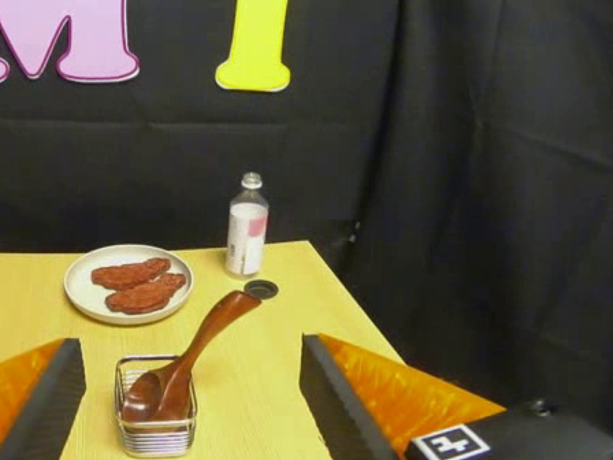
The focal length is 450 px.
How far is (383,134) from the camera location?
997 millimetres

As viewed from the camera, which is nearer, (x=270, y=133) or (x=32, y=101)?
(x=32, y=101)

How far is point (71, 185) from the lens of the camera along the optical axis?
0.732m

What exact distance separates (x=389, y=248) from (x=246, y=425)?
2.287 ft

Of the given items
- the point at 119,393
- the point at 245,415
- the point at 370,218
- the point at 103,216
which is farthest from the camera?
the point at 370,218

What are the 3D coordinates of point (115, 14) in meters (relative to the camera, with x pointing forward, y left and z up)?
(0.610, 0.313, 0.416)

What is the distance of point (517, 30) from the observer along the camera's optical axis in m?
0.732

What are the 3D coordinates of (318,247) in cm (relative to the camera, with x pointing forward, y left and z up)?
(108.1, -3.0, -4.8)

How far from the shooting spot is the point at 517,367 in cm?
86.5

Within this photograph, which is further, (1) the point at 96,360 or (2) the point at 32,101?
(2) the point at 32,101

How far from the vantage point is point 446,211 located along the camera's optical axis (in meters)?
0.953

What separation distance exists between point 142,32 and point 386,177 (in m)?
0.636

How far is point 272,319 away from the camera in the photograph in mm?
613

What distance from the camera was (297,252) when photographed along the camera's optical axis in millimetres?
794

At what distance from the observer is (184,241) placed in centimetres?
90.0

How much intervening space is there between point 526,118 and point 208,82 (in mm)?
636

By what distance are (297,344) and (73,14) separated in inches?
27.31

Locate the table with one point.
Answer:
(19, 327)
